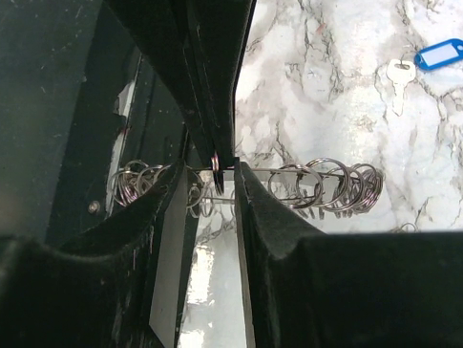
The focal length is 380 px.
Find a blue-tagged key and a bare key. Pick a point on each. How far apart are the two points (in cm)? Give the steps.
Blue-tagged key: pixel (439, 54), depth ≈ 34.5 cm
Bare key: pixel (397, 75), depth ≈ 35.1 cm
Offset in the image plane ≈ 4.2 cm
Depth offset = 35.1 - 34.5 = 0.6 cm
Straight-line distance = √(offset in the image plane² + depth offset²) = √(4.2² + 0.6²) = 4.2 cm
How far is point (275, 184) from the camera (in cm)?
34.4
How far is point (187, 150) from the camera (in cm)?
37.1
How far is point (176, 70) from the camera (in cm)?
10.9
